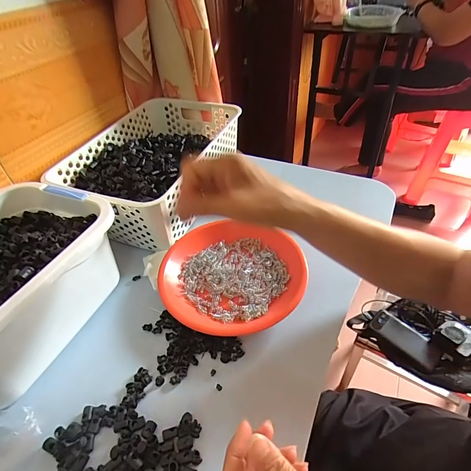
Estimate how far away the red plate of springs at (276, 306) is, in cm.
44.9
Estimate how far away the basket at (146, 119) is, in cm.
55.9
